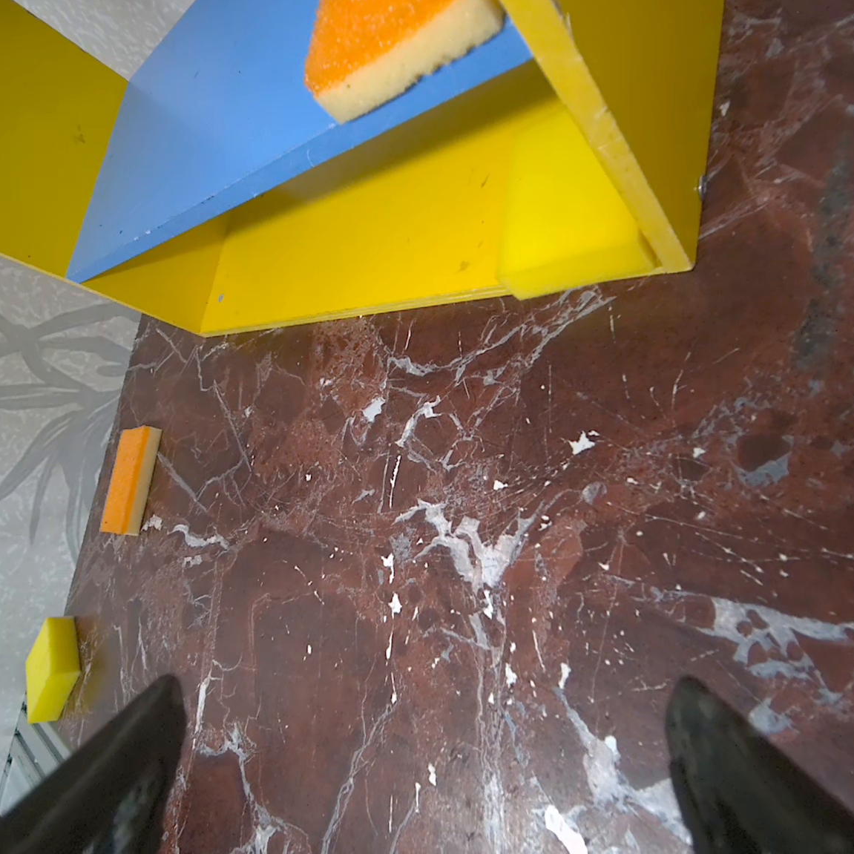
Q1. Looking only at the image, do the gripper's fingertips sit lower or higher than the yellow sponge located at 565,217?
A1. Lower

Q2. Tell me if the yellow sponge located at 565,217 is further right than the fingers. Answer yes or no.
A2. Yes

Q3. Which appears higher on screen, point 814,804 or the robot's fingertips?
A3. The robot's fingertips

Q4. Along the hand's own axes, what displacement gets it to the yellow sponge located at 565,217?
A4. Right by 73mm, up by 58mm, forward by 190mm

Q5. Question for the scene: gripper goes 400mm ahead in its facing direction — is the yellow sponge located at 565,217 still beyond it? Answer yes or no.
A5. No

